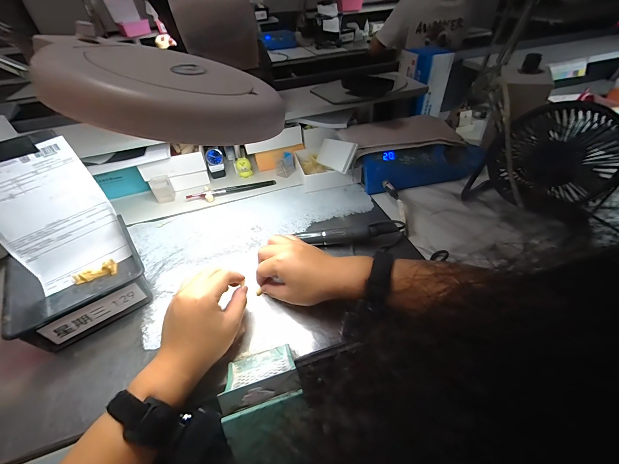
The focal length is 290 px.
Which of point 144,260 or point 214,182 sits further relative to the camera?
point 214,182

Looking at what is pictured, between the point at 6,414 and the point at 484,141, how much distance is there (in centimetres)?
87.7

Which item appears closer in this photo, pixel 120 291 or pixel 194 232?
pixel 120 291

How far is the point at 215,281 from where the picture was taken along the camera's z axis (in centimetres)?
33.9

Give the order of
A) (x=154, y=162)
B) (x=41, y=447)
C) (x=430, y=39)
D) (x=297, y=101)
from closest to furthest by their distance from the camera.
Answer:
(x=41, y=447) → (x=154, y=162) → (x=297, y=101) → (x=430, y=39)

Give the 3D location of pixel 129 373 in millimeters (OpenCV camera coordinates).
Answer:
(-222, 175, 352)

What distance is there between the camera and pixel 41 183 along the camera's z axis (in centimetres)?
42.4

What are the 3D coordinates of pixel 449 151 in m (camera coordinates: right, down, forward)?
(0.299, -0.172, 0.610)

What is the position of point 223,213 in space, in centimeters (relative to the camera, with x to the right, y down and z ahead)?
(-17.6, -3.7, 58.4)

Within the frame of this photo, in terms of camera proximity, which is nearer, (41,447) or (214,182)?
(41,447)

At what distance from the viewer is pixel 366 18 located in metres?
1.949

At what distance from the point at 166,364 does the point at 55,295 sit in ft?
0.957

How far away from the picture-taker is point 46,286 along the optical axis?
45.4 cm

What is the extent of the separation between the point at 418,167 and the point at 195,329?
51.2 centimetres

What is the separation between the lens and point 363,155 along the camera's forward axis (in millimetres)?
572

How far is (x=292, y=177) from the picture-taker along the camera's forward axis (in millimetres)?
662

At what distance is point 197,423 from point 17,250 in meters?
0.392

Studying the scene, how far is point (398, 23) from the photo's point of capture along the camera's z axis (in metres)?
1.416

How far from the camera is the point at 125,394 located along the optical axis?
0.936 ft

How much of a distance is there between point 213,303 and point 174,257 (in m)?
0.211

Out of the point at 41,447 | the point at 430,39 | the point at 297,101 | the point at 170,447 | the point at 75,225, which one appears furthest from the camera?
the point at 430,39

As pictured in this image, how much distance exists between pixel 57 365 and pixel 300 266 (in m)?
0.343

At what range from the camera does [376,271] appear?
35.5 cm
